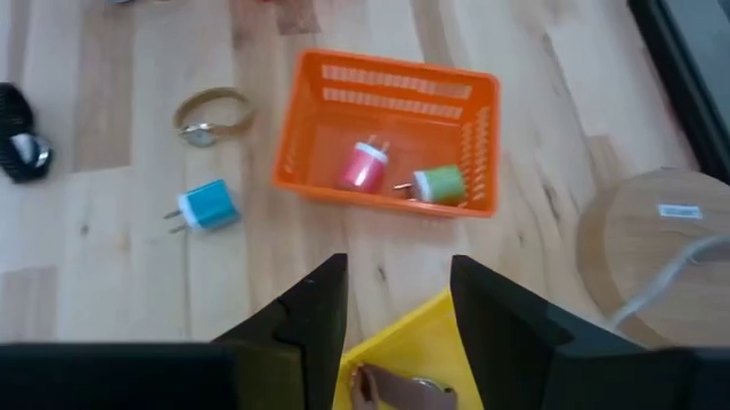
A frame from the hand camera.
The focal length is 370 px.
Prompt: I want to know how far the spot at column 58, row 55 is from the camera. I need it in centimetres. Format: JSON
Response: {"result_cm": 32.7}

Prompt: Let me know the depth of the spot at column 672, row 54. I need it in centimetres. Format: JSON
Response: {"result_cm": 34.8}

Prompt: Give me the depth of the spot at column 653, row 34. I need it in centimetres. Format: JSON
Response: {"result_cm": 36.2}

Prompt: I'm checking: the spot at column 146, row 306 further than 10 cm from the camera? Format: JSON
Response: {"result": true}

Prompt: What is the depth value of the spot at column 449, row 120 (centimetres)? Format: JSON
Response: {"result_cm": 32.2}

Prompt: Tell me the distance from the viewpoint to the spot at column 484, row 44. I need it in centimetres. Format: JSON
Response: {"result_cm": 35.9}

